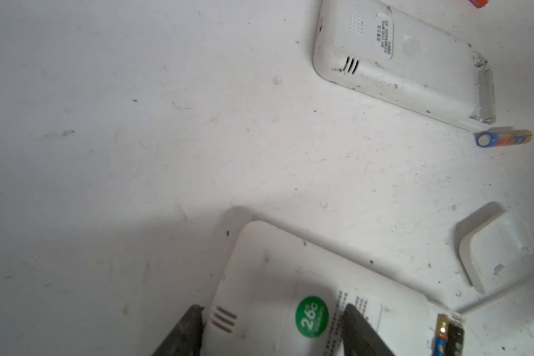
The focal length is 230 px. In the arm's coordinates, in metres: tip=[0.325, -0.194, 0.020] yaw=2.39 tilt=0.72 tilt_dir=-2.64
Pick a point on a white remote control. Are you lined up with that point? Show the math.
White remote control: pixel (263, 268)
Spot straight below the gripper: (268, 316)
Gap right in the picture ≈ -0.002 m
Gap up in the picture ≈ 0.018 m
Picture right, in the arm's axes = (cos(yaw), sin(yaw)) = (cos(2.39), sin(2.39)) = (-0.731, 0.683)
Picture up, in the arm's axes = (-sin(yaw), cos(yaw)) = (-0.683, -0.731)
Move = gap right · picture right + gap up · picture up = -0.002 · (-0.731, 0.683) + 0.018 · (-0.683, -0.731) = (-0.011, -0.015) m
Target = tip + move = (0.325, -0.194) + (-0.011, -0.015) = (0.314, -0.209) m
Length of the move = √((-0.011)² + (-0.015)²) = 0.019 m
Lined up (within 0.02 m)? 0.019 < 0.02, so yes
